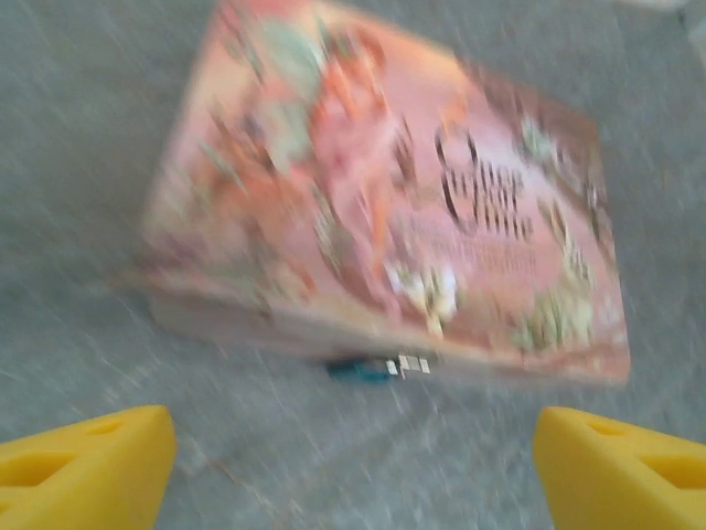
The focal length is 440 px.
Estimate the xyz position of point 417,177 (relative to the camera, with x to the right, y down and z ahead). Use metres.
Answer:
(0.035, -0.044, 0.215)

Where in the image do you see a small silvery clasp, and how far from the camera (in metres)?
[408, 363], 0.200 metres

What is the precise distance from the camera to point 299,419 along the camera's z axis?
0.24 metres

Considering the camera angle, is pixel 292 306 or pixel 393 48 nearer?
pixel 292 306

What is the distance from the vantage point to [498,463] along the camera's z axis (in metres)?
0.27

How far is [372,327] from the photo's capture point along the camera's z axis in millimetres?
179

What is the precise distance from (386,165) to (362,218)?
3.4 centimetres

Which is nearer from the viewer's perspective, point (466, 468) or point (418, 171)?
point (418, 171)

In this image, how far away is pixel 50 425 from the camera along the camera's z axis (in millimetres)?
197

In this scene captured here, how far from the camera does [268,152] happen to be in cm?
18.8

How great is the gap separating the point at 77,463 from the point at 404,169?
180 mm

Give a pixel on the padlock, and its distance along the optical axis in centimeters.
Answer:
[359, 372], 23.2 centimeters

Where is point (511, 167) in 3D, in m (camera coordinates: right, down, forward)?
(0.092, -0.056, 0.244)

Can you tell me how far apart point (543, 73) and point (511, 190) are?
278mm

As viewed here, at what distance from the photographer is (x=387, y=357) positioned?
0.20m

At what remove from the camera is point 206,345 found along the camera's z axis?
23.4 cm

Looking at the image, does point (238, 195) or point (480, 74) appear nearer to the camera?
point (238, 195)

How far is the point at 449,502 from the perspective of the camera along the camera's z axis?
25.3 cm

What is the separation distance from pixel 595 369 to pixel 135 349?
234mm
